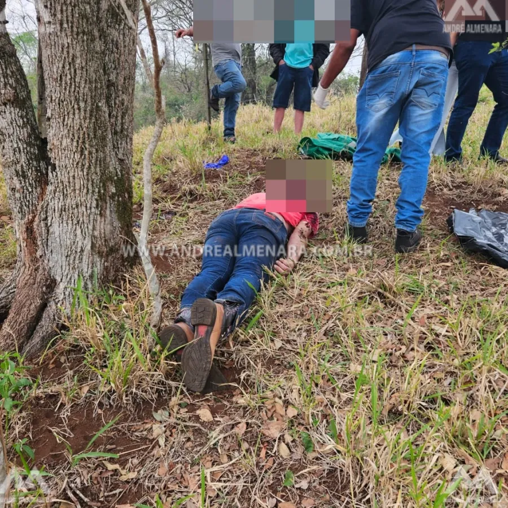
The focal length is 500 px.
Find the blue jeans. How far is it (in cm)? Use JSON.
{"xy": [418, 129], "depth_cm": 231.7}
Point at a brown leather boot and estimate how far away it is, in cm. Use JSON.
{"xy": [202, 343], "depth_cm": 180.6}
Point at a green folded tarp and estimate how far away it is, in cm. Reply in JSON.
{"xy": [337, 148], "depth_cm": 356.3}
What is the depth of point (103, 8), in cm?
196.5
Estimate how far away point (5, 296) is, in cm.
216.1
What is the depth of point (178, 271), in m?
2.52
